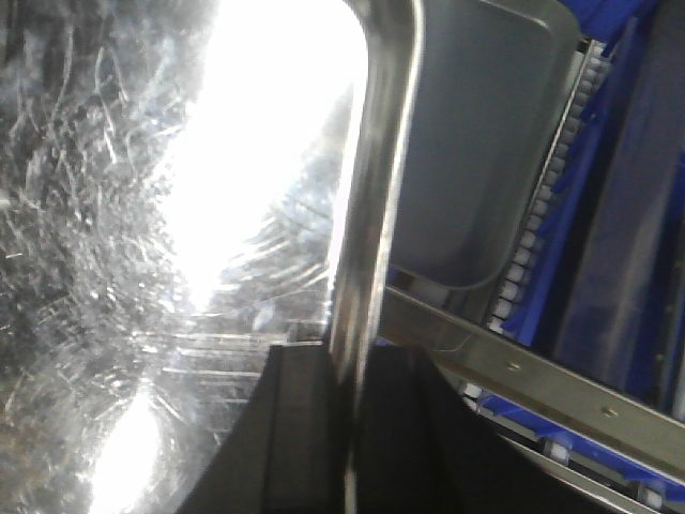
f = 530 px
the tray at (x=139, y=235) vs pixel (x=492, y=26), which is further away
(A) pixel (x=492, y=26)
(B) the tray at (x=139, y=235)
(A)
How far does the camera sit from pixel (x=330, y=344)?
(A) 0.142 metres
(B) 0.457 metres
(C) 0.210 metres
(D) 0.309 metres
(A)
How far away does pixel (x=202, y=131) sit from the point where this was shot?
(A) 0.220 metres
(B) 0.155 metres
(B)
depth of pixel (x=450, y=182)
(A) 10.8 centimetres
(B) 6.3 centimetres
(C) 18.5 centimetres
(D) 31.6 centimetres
(D)
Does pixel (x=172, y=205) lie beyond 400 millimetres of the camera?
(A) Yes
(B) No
(B)
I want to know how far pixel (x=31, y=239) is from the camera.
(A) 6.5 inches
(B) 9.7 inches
(A)
